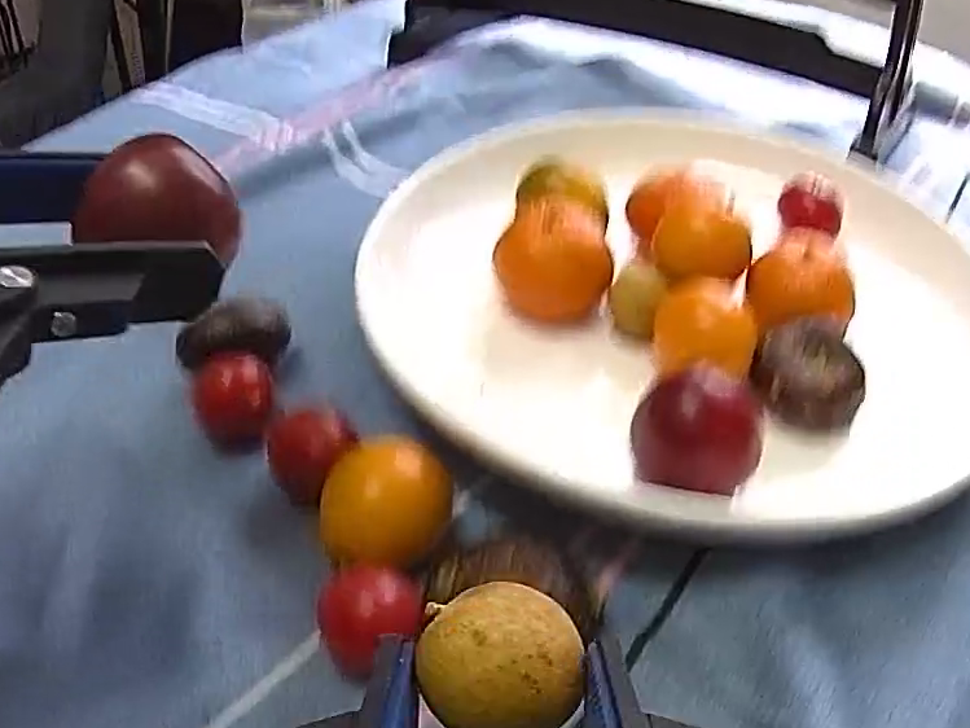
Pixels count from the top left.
> Want the dark brown wrinkled fruit at (810, 375) farther from the image centre? Push it from which side, left or right?
Left.
> Moving the white oval plate at (939, 333) the greatest distance sideways to touch a side border, which border, left or right, would it touch?
Left.
> If you stood behind the lens, would the dark brown wrinkled fruit at (810, 375) be on your right compared to the red tomato at (371, 602)?
Yes.
